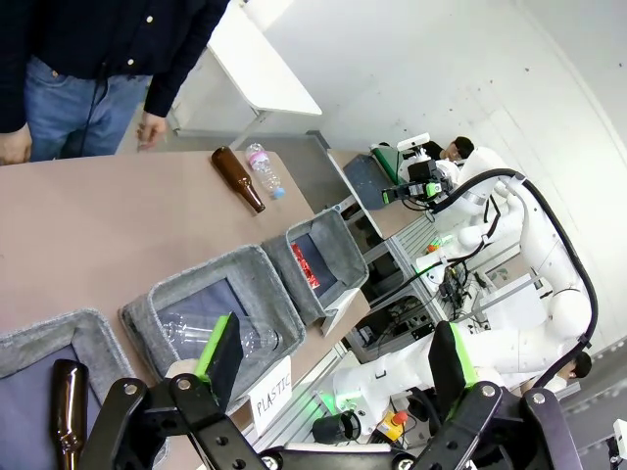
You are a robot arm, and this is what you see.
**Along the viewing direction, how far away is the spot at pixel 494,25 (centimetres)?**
244.3

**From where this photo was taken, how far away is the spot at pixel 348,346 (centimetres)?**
225.6

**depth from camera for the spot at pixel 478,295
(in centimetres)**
231.7

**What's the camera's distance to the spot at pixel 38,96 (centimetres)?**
51.0

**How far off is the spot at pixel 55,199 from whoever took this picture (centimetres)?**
51.1

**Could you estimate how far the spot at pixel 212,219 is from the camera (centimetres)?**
78.5

